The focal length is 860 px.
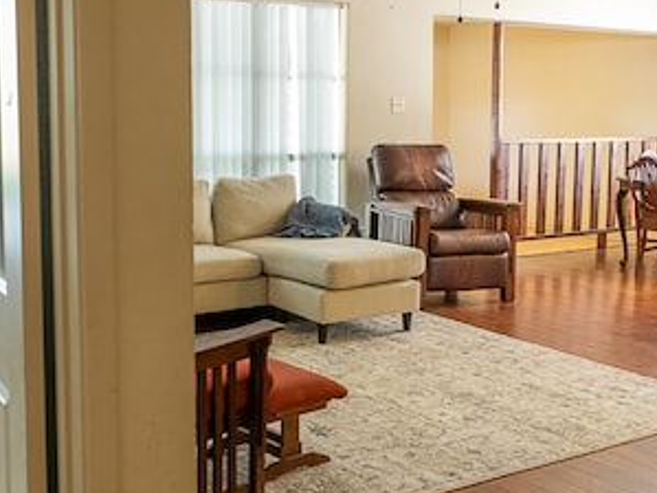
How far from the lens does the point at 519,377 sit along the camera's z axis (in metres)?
4.40

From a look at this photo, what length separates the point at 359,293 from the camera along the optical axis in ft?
16.4

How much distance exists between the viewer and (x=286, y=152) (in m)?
6.41

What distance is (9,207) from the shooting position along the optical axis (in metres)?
1.52

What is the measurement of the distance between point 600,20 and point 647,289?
2.79m

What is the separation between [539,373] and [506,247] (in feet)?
5.78

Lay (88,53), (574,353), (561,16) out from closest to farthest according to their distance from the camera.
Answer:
1. (88,53)
2. (574,353)
3. (561,16)

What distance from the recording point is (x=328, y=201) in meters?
6.69

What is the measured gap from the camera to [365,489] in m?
3.05

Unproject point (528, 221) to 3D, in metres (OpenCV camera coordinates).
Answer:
(1.87, -0.25, 8.31)

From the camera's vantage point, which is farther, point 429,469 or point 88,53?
point 429,469

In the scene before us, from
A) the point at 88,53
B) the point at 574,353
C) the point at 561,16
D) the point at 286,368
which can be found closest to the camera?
the point at 88,53

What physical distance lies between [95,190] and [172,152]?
0.50 ft

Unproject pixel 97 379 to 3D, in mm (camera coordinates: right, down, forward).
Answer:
(-384, 220, 1425)

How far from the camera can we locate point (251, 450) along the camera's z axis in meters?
2.90

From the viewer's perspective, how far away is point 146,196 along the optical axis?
4.70ft

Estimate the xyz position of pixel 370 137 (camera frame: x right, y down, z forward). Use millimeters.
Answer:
(321, -857, 6787)

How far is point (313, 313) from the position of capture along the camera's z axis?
4.90m

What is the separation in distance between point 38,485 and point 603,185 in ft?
26.2

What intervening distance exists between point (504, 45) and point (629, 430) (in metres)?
5.31

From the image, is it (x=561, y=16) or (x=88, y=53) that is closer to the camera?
(x=88, y=53)

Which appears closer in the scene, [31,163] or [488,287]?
[31,163]

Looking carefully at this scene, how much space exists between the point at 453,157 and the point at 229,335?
583 centimetres
